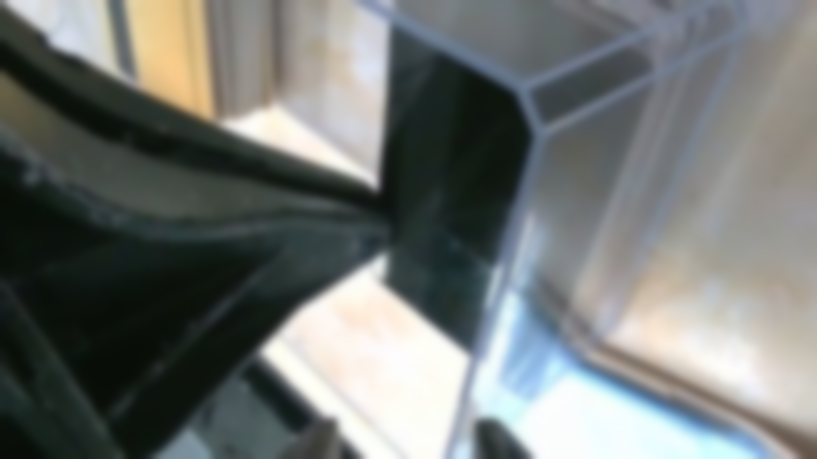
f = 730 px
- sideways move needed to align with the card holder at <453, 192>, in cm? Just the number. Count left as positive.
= -1.0
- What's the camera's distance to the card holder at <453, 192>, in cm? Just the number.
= 15.0
